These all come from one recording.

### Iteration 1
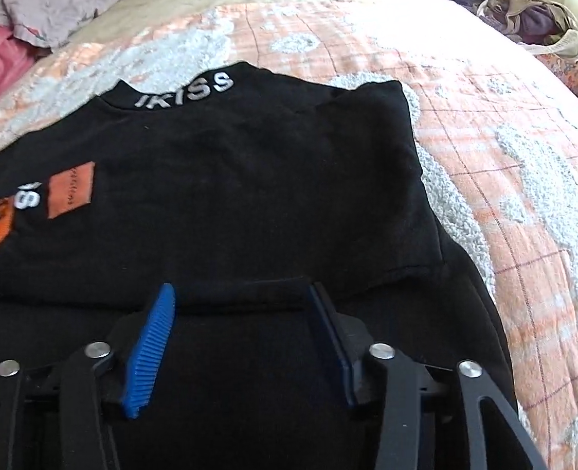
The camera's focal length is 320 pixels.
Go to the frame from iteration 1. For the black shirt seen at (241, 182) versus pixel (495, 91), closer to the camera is the black shirt seen at (241, 182).

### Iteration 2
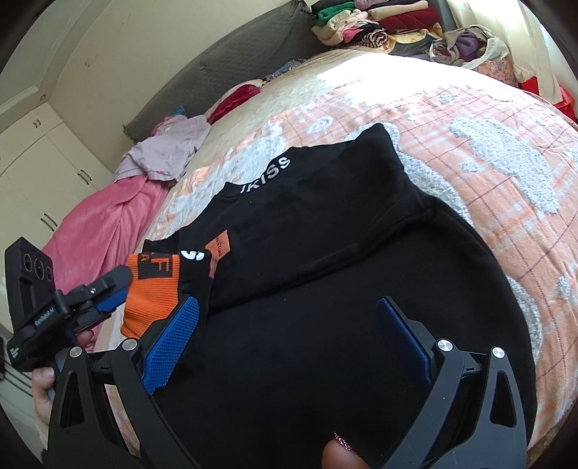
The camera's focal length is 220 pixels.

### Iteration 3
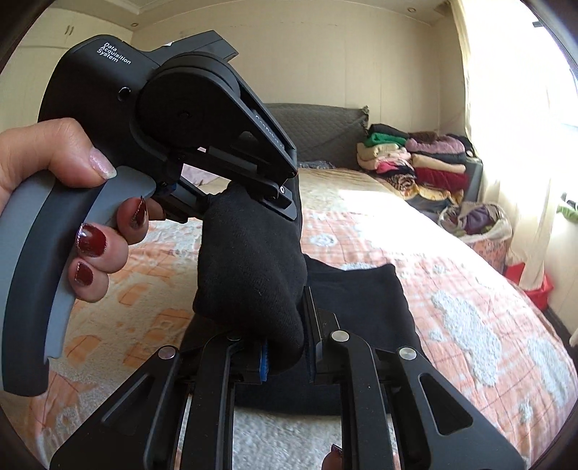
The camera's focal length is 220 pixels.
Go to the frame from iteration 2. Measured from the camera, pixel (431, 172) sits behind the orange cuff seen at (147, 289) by 0.026 meters.
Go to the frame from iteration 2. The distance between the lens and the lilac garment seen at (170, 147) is 0.927 meters.
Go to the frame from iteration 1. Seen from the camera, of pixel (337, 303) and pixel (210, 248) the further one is pixel (210, 248).
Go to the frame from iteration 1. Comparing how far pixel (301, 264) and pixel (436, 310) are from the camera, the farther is pixel (301, 264).
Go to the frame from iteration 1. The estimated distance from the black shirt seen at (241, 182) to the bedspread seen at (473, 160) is 0.169 meters.
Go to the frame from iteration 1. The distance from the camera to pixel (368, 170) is 0.185 meters.
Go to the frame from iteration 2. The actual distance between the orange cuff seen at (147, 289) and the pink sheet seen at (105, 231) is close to 0.604 meters.
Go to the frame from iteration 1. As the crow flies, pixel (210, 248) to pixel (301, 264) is 0.049 meters.
